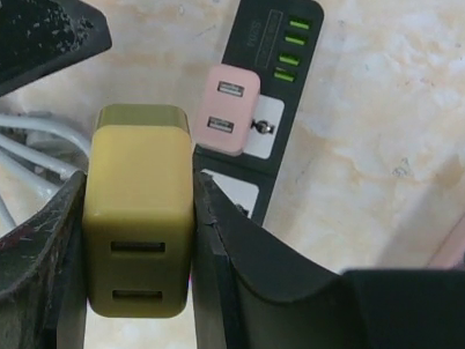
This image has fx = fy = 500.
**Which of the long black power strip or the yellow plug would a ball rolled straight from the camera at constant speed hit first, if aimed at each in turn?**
the yellow plug

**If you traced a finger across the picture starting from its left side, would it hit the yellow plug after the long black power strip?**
no

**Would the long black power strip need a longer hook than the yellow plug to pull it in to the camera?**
yes

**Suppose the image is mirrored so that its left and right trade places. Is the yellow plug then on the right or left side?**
right

